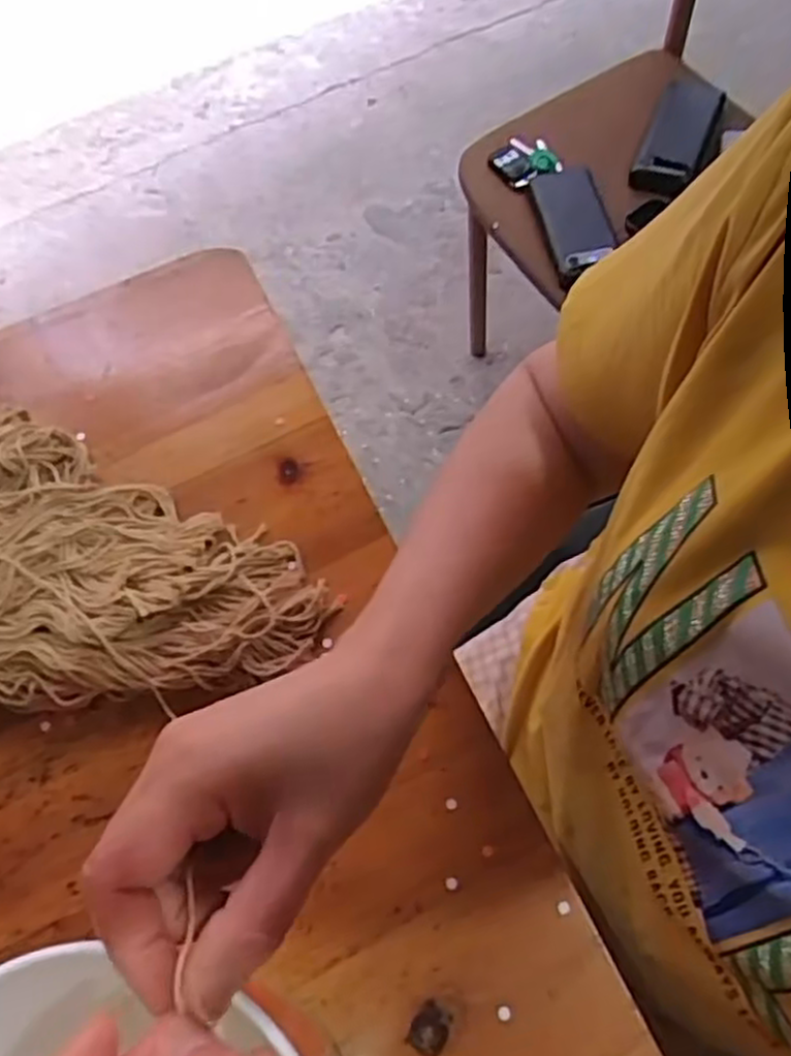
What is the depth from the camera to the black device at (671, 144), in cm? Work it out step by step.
Edge pixels: (701, 80), (654, 194)
Real span across the view: about 14.6 cm
Apparent span = sqrt((701 - 654)^2 + (194 - 80)^2) = 123 px
Focal length: about 790 px
Distance from the camera = focal length * real span / apparent span = 790 * 14.6 / 123 = 93.8 cm
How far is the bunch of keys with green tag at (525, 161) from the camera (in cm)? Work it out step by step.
Edge pixels: (502, 181), (547, 145)
Real span across the view: about 6.9 cm
Apparent span = sqrt((547 - 502)^2 + (181 - 145)^2) = 58 px
Distance from the camera = focal length * real span / apparent span = 790 * 6.9 / 58 = 94.0 cm
